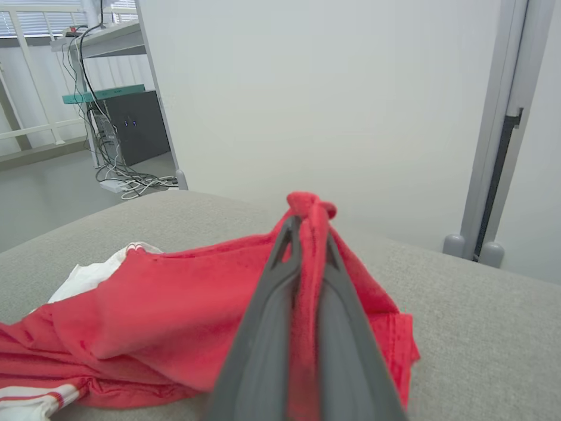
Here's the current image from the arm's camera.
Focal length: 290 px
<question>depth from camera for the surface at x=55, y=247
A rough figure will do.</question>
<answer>18 in</answer>
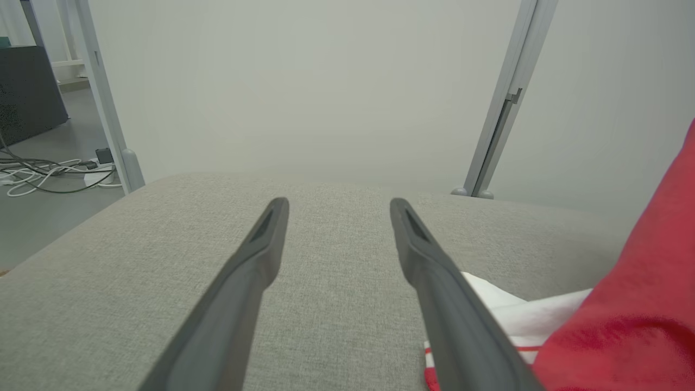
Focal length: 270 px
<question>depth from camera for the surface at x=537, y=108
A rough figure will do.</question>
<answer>23 in</answer>
